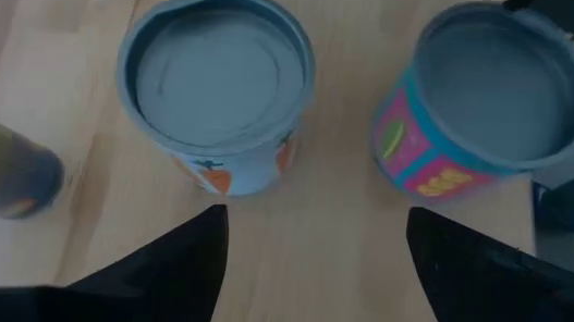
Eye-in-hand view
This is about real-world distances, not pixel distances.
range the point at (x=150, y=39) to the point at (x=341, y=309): 13.3 cm
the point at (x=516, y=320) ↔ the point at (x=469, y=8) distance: 11.0 cm
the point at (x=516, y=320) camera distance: 6.3 cm
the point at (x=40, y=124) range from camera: 33.0 cm
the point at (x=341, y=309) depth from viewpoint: 15.3 cm
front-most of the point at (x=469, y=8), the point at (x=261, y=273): the point at (x=469, y=8)
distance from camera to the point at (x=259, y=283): 15.5 cm
